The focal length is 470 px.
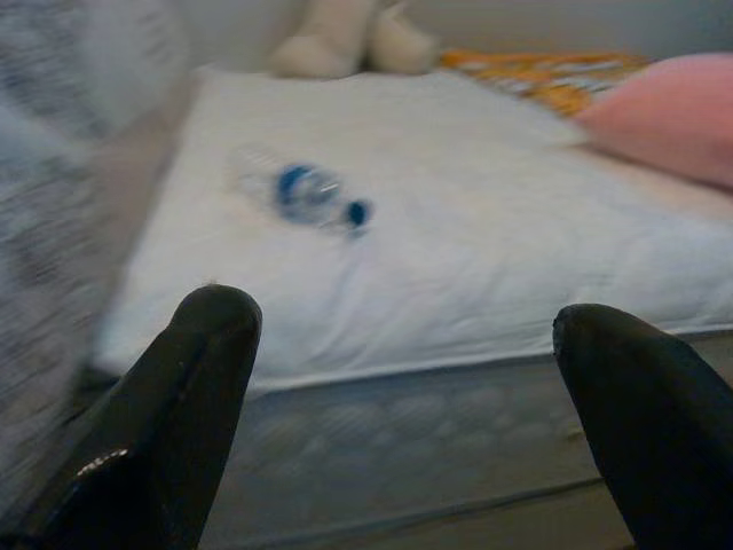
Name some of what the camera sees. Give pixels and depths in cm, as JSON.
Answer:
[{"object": "bottle", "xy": [308, 197], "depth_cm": 51.9}]

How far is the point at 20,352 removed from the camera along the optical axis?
0.286 meters

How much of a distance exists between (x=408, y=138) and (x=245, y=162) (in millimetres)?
354

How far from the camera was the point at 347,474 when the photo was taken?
506 mm

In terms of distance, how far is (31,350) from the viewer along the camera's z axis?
0.966ft

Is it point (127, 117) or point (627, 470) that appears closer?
point (627, 470)

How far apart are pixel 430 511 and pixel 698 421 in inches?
23.17

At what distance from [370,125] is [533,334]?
57.1 cm

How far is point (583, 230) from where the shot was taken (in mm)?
572

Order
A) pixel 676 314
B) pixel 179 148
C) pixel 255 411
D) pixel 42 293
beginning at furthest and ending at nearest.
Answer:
pixel 179 148 > pixel 676 314 > pixel 255 411 > pixel 42 293

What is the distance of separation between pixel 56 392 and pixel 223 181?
38.3 centimetres

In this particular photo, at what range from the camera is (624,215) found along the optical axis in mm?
608

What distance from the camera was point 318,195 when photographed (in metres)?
0.517

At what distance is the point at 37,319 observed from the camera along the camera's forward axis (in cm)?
30.4

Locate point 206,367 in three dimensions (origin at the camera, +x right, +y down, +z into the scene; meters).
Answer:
(-0.026, 0.014, 0.073)

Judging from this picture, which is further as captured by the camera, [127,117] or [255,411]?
[127,117]

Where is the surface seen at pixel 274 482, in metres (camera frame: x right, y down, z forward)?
(-0.102, 0.215, 0.484)

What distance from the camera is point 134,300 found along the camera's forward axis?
40.9 centimetres
